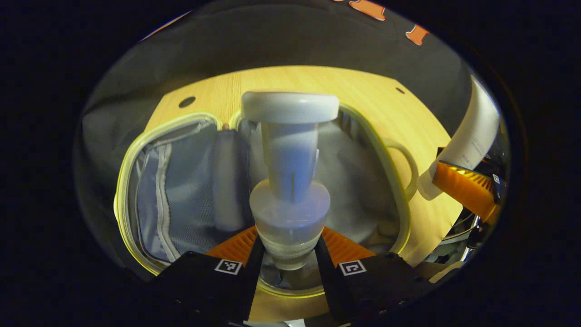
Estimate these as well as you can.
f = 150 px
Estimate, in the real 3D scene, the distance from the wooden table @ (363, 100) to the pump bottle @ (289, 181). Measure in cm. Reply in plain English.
They're about 41.8 cm apart.
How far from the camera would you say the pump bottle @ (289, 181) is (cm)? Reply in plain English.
Its depth is about 7.4 cm.
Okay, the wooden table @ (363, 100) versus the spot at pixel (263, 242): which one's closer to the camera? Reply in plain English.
The spot at pixel (263, 242) is the nearer one.
